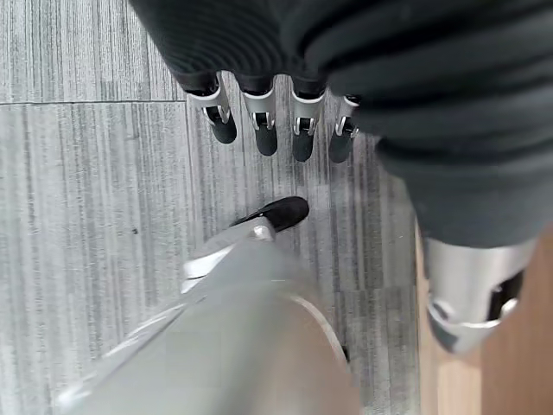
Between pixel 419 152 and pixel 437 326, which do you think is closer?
pixel 419 152

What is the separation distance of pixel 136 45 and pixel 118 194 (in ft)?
1.052

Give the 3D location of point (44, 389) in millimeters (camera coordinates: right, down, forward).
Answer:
(-492, 346, 558)

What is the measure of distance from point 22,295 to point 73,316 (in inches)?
4.29

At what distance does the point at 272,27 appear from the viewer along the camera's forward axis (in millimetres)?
61

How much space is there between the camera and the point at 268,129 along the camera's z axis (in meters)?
0.174

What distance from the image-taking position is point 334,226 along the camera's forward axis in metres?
0.628

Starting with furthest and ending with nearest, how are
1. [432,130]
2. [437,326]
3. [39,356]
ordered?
1. [39,356]
2. [437,326]
3. [432,130]

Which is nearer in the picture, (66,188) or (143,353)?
(143,353)

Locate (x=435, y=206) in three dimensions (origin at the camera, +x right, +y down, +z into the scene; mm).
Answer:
(40, -4, 71)

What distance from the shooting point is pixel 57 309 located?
562 mm

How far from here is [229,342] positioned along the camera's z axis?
0.111 meters

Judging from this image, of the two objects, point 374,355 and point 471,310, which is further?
point 374,355

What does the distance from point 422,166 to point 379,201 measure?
60.5cm

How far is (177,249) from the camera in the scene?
1.934 ft

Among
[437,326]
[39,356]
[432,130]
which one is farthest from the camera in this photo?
[39,356]

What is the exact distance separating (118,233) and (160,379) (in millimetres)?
574

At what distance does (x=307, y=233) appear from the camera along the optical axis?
2.036 ft

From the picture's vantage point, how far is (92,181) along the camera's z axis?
22.56 inches

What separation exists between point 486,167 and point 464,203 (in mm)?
10

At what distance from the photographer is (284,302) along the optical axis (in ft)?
0.550

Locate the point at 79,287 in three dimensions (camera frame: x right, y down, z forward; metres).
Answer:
(-0.423, 0.135, 0.567)

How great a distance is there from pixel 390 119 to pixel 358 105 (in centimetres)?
1.3
